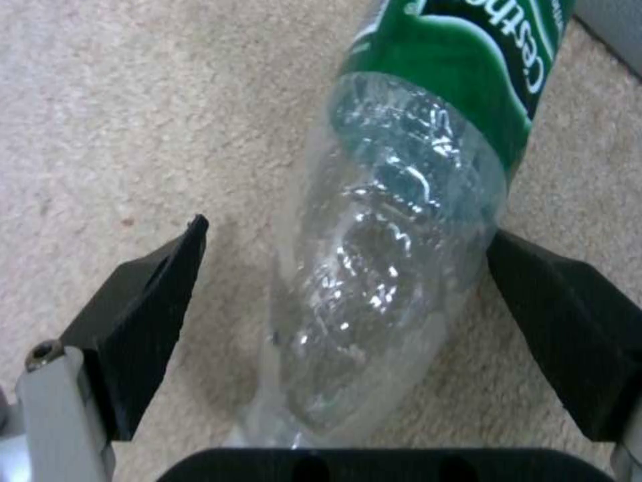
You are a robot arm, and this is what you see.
### From the camera, how far is the surface at (200, 264) (centimetres)? Use a full sentence.
The surface at (200, 264) appears at a camera distance of 12.5 centimeters.

### Along the viewing direction, how far away is the surface at (221, 375) (centimetres)? Tell me briefly.
The surface at (221, 375) sits 11.8 centimeters from the camera.

### How far off is the surface at (598, 320) from whoever took this picture (centimetres)? Use a full sentence.
The estimated depth of the surface at (598, 320) from the camera is 7.3 centimeters.

### Estimate the distance between the camera and the surface at (454, 416). (in centimetres) Use a full sentence.
From the look of it, the surface at (454, 416) is 11.3 centimeters from the camera.

### Could you estimate how far the surface at (51, 347) is from the camera (centimetres)? Use a full sentence.
Measured from the camera, the surface at (51, 347) is 6.9 centimeters away.

### Judging from the image, how far is the surface at (375, 219) from the surface at (176, 73) (centimetres)? Use a full sentence.
Between the surface at (375, 219) and the surface at (176, 73), the distance is 11.0 centimeters.

